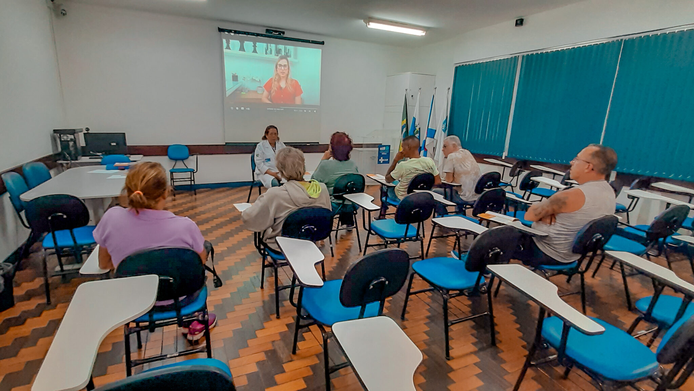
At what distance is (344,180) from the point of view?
3285 mm

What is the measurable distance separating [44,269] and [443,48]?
23.3 ft

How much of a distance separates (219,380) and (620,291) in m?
3.76

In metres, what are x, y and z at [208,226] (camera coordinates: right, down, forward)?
(-1.85, 0.41, 4.25)

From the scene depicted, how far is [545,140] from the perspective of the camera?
16.3 ft

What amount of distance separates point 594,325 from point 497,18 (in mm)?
5310

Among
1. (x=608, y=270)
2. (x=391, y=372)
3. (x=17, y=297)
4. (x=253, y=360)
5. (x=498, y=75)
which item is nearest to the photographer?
(x=391, y=372)

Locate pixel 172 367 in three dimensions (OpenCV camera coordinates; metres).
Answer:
(-0.41, 0.41, 0.75)

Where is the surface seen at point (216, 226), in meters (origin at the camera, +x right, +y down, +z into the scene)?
(-1.76, 0.41, 4.27)

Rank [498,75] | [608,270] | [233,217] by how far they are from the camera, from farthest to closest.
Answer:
[498,75]
[233,217]
[608,270]

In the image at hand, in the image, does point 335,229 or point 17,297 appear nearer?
point 17,297

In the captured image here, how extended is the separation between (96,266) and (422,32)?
606 centimetres

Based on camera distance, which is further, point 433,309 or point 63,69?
point 63,69

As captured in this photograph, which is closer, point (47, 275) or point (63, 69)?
point (47, 275)

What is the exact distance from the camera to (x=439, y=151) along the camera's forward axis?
6.93 meters

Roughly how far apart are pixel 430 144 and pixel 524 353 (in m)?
5.35

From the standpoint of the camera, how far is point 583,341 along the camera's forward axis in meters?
1.56

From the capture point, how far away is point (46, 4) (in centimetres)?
459

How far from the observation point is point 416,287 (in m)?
2.97

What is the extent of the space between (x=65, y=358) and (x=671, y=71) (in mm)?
5685

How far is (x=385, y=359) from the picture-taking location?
1.09 metres

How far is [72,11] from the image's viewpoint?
4.86m

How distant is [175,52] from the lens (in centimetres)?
555
